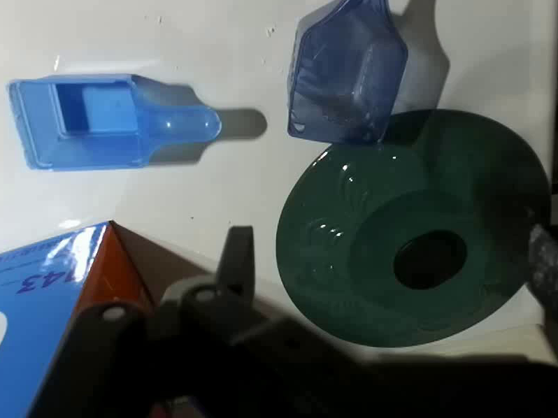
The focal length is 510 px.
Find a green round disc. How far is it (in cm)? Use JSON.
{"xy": [410, 212], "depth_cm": 43.5}
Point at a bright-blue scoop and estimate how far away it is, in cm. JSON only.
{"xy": [94, 126], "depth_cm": 38.2}
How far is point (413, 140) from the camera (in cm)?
40.7
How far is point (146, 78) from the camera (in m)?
0.370
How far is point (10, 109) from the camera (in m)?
0.355
